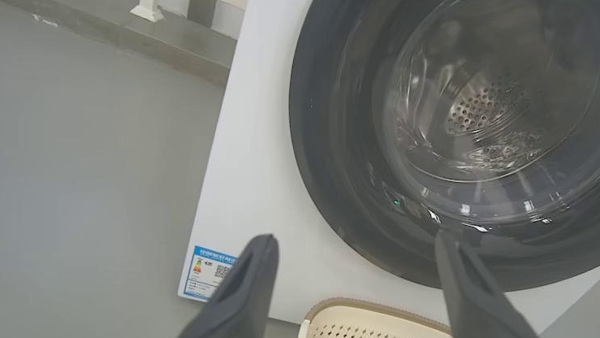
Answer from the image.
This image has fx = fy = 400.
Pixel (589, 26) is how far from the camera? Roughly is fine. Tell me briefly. Roughly 37 centimeters.
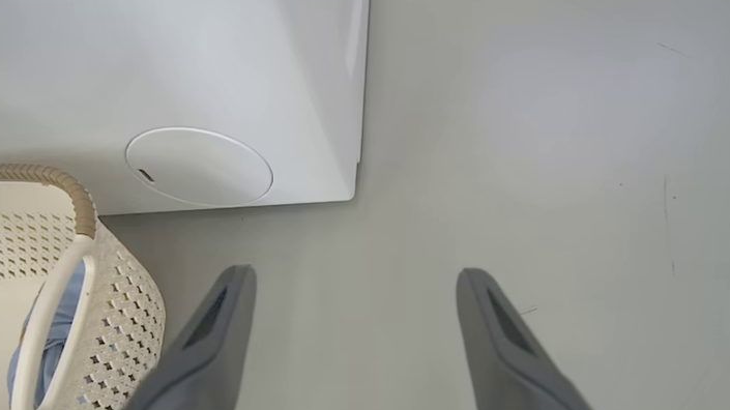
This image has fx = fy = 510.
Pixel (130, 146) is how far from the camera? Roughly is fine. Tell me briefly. Roughly 34 centimeters.
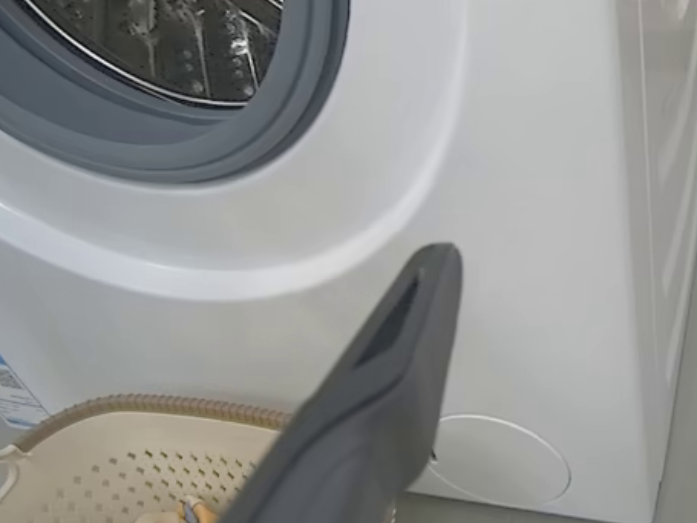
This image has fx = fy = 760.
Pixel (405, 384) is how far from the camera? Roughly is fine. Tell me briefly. Roughly 8 centimeters.
